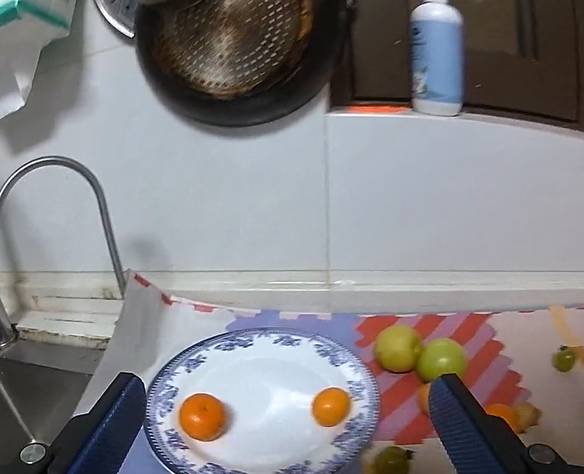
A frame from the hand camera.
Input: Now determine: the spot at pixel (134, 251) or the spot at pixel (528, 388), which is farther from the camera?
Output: The spot at pixel (134, 251).
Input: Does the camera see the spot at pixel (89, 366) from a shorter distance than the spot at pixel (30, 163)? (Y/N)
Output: N.
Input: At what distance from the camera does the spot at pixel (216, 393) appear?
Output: 33.6cm.
